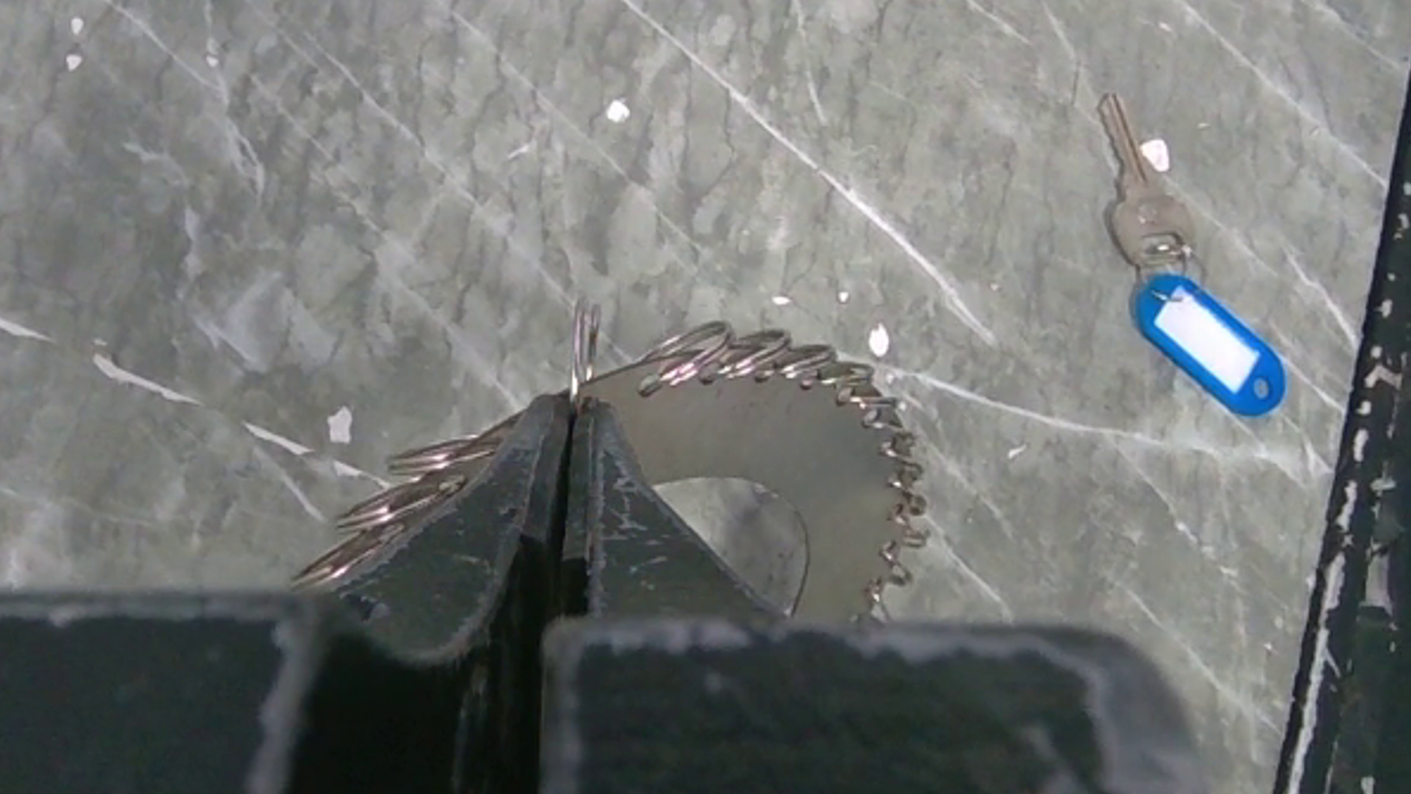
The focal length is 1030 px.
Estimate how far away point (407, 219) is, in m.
0.27
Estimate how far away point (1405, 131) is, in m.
0.32
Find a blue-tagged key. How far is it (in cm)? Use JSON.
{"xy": [1186, 319], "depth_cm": 28.5}
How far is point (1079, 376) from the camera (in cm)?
28.1
